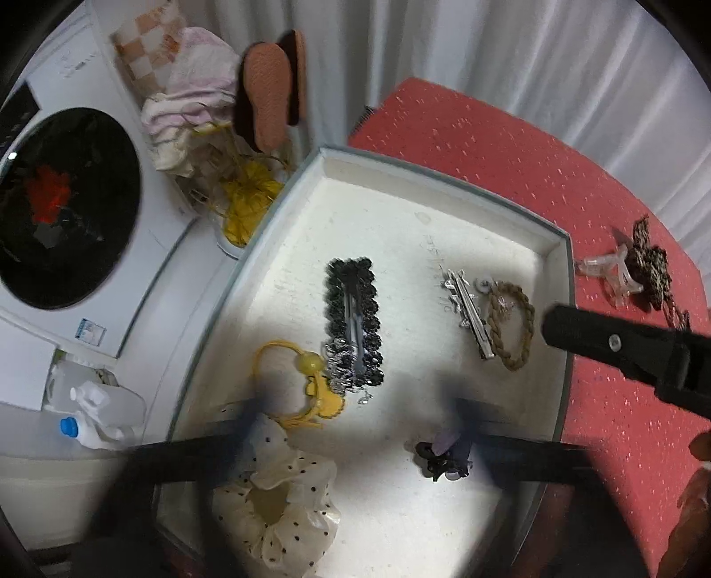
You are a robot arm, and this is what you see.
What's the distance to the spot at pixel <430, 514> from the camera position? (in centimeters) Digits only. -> 12.6
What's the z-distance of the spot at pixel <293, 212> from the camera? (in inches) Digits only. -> 7.3
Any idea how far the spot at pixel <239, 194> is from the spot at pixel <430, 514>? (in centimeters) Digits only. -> 96.7
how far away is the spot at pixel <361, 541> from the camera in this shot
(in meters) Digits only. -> 0.119
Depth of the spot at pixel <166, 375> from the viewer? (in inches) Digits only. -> 27.0
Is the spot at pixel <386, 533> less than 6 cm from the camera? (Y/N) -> N
